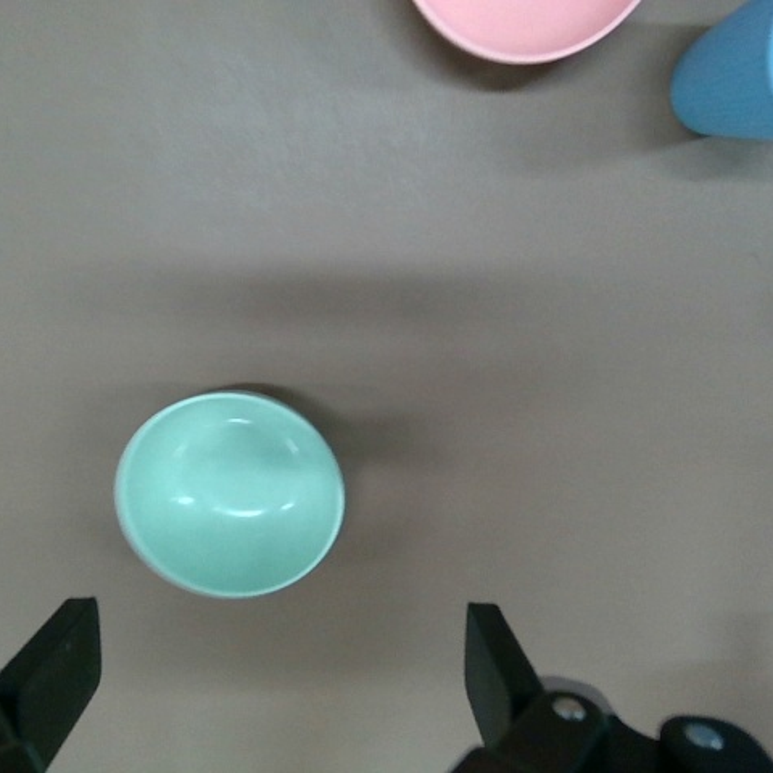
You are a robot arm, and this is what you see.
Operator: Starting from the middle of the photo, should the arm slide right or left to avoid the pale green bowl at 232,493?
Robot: right
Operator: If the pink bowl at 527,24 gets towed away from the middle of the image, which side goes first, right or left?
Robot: right
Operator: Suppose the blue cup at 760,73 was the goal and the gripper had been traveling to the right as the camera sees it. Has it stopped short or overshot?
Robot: stopped short
